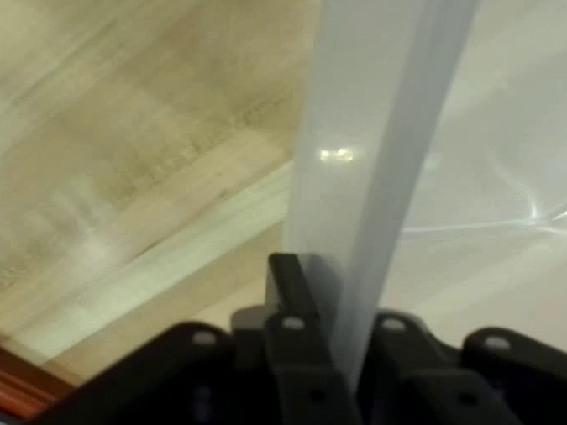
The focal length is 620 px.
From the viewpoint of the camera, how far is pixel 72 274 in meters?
0.27

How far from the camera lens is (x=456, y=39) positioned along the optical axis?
10.3 cm

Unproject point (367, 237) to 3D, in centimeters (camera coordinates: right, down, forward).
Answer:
(1.5, 0.5, 11.9)

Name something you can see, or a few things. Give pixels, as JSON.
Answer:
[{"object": "clear plastic container", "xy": [543, 117]}]

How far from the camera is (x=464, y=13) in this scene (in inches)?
3.97

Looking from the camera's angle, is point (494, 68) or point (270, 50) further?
point (494, 68)

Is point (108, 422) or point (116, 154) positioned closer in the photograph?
point (108, 422)

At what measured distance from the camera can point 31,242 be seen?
25.1 centimetres

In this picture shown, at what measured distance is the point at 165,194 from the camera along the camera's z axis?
0.25 m

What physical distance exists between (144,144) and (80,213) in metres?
0.04

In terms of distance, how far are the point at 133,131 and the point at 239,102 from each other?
42 millimetres

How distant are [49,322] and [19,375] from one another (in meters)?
0.04

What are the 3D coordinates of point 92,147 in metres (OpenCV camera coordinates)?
(-0.073, -0.025, 0.229)

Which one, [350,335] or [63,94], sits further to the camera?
[63,94]

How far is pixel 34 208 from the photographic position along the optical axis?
0.24 metres

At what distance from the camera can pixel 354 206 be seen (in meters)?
0.12

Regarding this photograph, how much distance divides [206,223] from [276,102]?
0.06 metres

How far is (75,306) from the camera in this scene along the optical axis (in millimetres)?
282
